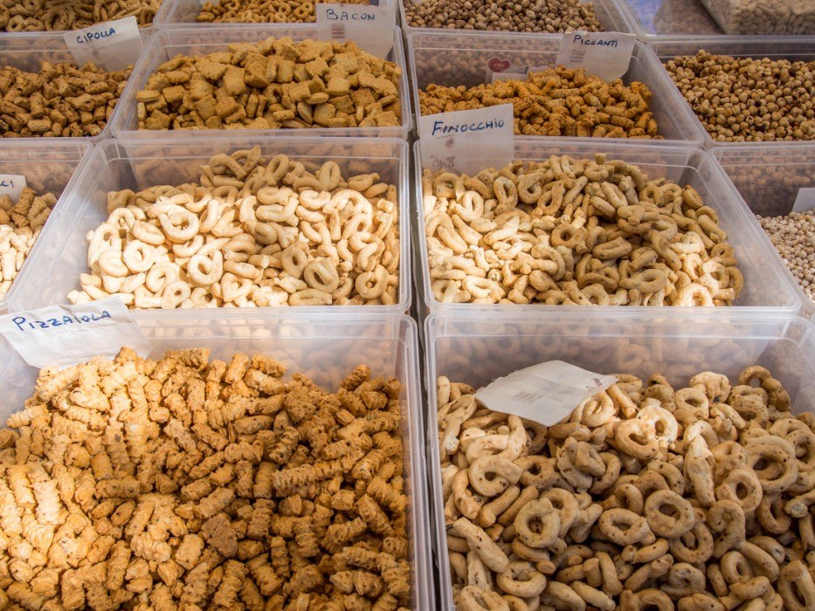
Counting whichever dimension is longest, which is bigger, the pile of snacks at x=249, y=238 or the paper label taped to bin at x=543, y=390? Comparing the real dimensions of the pile of snacks at x=249, y=238 and the paper label taped to bin at x=543, y=390, the bigger is the pile of snacks.
From the clear plastic container at x=180, y=171, how far is the pile of snacks at x=249, y=238? (in cm) The direct distance between the clear plastic container at x=180, y=171 and the pile of snacks at x=249, y=238 works out to 16.0 centimetres.
Camera distance of the clear plastic container at x=180, y=171? (in cm) The photo places the clear plastic container at x=180, y=171 at a depth of 90.9 centimetres.
Roughly how long would you say the clear plastic container at x=180, y=171 is? (in cm) Judging from the image, the clear plastic container at x=180, y=171 is about 37.7 centimetres long.
